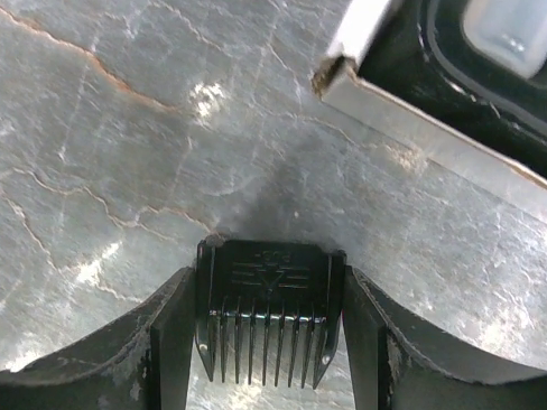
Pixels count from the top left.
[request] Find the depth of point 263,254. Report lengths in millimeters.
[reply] The scene depth at point 263,254 is 142 millimetres.
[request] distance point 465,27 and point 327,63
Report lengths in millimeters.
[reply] Straight-line distance, point 465,27 to point 327,63: 30 millimetres.
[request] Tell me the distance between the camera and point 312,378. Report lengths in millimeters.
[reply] The estimated depth of point 312,378 from the camera is 155 millimetres.
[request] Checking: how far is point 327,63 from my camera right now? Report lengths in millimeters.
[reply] Judging by eye, point 327,63 is 93 millimetres from the camera.
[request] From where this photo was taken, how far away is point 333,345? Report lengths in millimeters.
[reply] Judging by eye, point 333,345 is 146 millimetres from the camera.
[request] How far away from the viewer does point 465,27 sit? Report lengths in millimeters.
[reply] The z-distance from the camera to point 465,27 is 92 millimetres.
